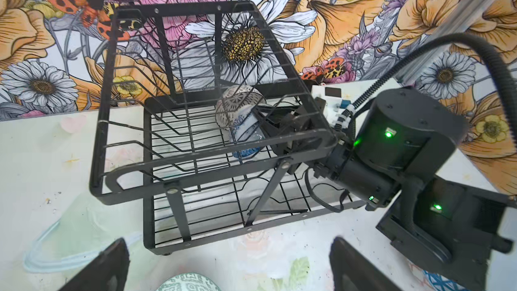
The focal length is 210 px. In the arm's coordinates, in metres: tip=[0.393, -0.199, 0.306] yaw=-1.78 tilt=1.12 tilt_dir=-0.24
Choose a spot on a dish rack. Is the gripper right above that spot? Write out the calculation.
Dish rack: pixel (183, 177)
Where the gripper would land: (214, 287)
Error right in the picture ≈ -0.031 m
Error up in the picture ≈ 0.055 m
Picture right, in the arm's axes = (cos(yaw), sin(yaw)) = (cos(-1.78), sin(-1.78)) = (-0.208, -0.978)
Picture up, in the arm's axes = (-sin(yaw), cos(yaw)) = (0.978, -0.208)
Move = error right × picture right + error up × picture up = -0.031 × (-0.208, -0.978) + 0.055 × (0.978, -0.208) = (0.060, 0.019) m
Target = tip + move = (0.393, -0.199) + (0.060, 0.019) = (0.453, -0.180) m
Length of the move = √(0.060² + 0.019²) = 0.063 m
Lined up (within 0.02 m)? 0.063 ≥ 0.02, so no
